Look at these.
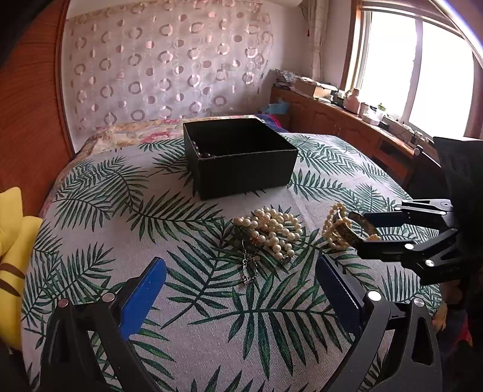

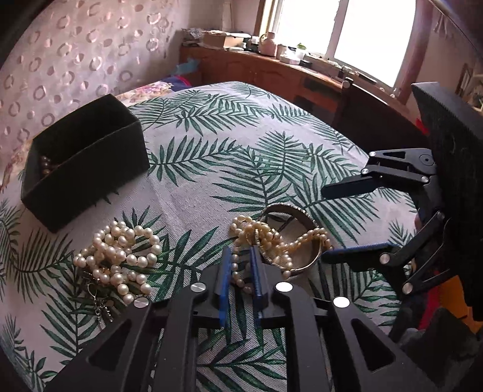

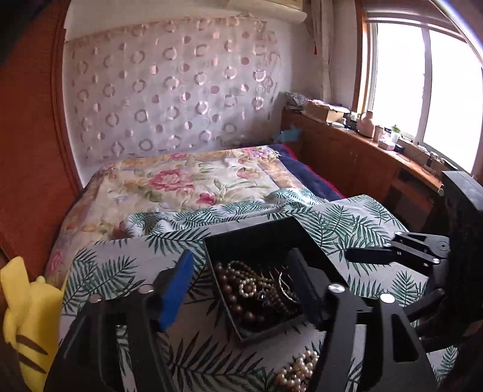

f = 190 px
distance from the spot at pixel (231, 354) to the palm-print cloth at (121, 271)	19.2 centimeters
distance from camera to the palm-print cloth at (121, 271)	21.8 centimeters
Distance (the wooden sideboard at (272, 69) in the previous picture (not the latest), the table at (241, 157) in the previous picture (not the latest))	131.0 centimeters
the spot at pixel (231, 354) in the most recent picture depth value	14.5 centimeters
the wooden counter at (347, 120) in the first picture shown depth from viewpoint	124.9 centimeters
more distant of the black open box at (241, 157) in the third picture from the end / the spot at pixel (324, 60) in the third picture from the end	The spot at pixel (324, 60) in the third picture from the end
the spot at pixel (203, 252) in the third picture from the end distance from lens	16.6 centimeters
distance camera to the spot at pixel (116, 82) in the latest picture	126.9 centimeters
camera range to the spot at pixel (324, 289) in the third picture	7.6 centimeters
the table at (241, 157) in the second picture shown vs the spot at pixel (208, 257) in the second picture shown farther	The table at (241, 157) in the second picture shown
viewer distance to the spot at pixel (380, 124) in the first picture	117.3 centimeters
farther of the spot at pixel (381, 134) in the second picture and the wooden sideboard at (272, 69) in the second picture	The wooden sideboard at (272, 69) in the second picture
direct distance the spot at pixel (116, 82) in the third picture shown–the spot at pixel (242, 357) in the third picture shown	212.0 centimeters
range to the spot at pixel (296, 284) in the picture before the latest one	12.4 centimeters
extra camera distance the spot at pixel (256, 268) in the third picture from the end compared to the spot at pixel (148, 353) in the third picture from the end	7.1 centimeters
